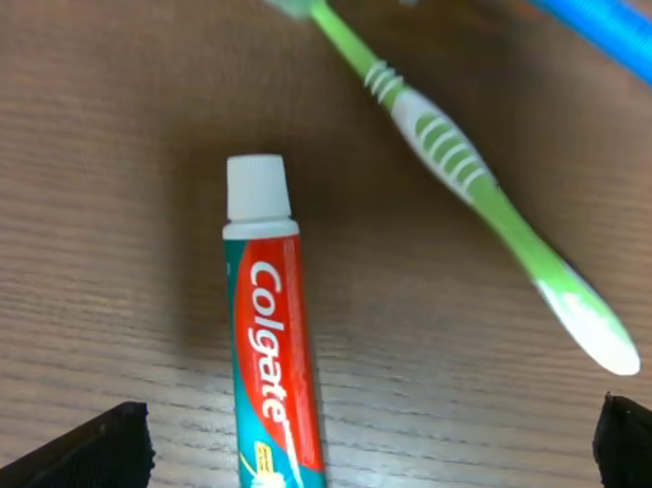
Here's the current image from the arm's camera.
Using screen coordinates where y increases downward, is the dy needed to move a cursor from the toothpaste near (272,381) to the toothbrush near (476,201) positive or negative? Negative.
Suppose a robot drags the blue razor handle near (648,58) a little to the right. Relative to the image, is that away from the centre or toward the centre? Away from the centre.
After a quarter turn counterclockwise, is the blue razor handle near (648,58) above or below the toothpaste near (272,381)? Above.
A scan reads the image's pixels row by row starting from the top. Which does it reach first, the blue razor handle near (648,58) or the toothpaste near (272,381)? The blue razor handle.
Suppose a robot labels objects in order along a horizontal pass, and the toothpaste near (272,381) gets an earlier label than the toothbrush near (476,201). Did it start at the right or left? Left.
